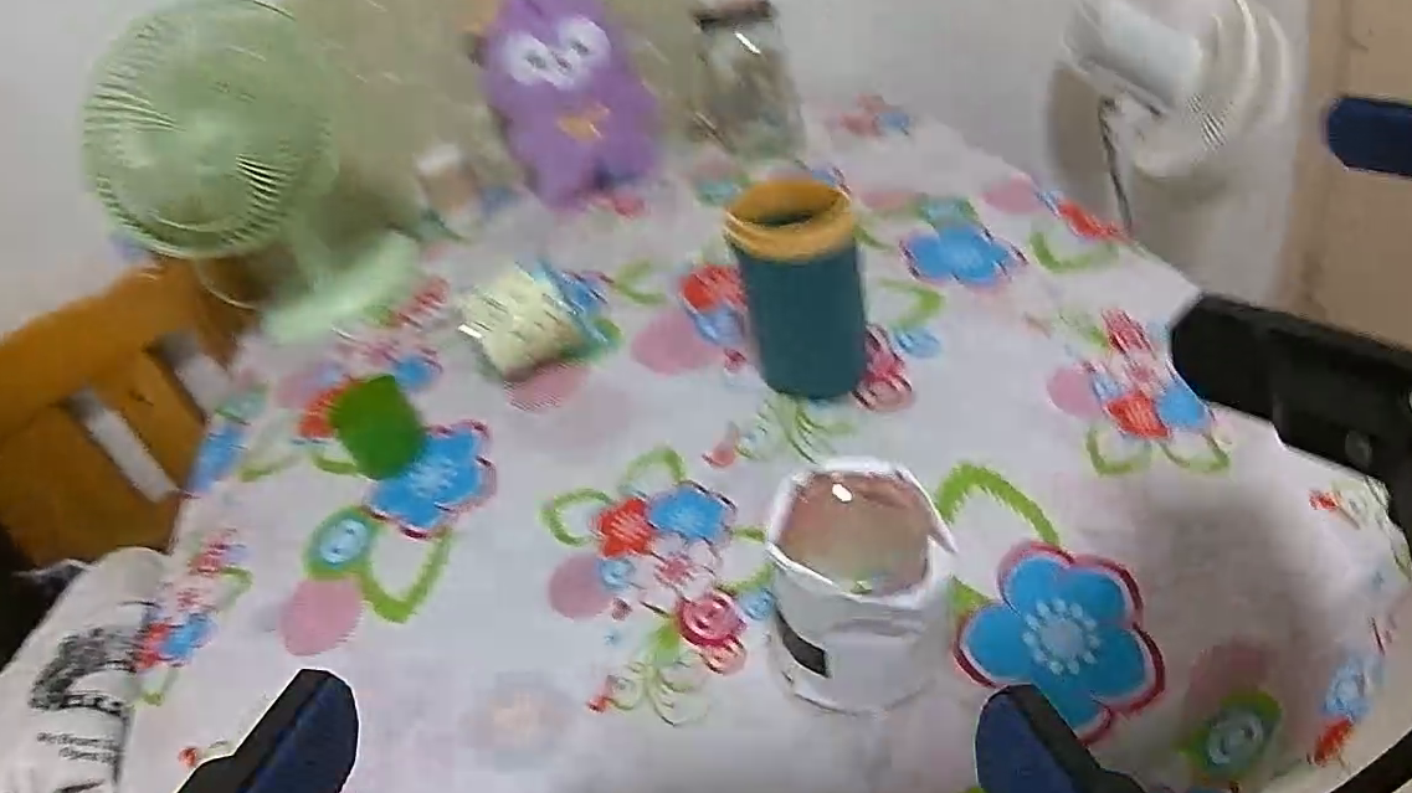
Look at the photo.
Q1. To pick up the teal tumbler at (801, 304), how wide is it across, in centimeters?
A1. 5.9 cm

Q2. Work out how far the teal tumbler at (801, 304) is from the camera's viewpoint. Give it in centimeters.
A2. 35.7 cm

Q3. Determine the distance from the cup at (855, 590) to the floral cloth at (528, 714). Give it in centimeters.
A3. 15.7 cm

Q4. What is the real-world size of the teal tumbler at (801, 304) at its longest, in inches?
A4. 4.7 in

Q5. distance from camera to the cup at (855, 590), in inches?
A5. 9.0 in

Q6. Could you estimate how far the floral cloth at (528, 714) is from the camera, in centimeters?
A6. 31.0 cm

